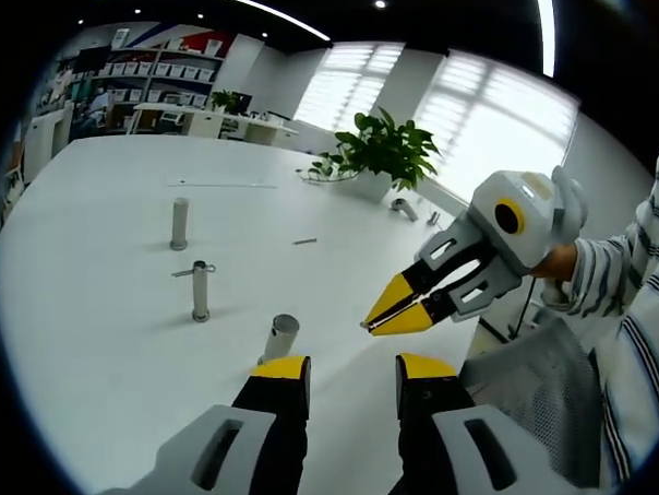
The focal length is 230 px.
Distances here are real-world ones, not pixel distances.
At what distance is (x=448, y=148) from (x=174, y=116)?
14.881 feet

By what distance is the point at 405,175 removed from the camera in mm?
792

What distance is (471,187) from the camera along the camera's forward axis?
77.71 inches

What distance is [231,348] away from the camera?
0.183m

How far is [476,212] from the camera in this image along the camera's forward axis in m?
0.158

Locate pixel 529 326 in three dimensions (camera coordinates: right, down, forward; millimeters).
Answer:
(1480, 579, 1162)

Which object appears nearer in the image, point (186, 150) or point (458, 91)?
point (186, 150)

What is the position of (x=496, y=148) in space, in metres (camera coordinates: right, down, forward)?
(1.660, -1.035, 1.723)

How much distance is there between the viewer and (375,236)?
55.8cm

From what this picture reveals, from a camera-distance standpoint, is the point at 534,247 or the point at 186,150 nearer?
the point at 534,247

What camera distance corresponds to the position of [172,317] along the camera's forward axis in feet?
0.584

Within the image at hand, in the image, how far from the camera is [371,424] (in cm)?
15.9

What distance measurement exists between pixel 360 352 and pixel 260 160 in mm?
778

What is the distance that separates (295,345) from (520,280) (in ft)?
0.705

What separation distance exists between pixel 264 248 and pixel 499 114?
2.642 meters

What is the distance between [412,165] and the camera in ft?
2.587

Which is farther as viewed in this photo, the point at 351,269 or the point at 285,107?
the point at 285,107
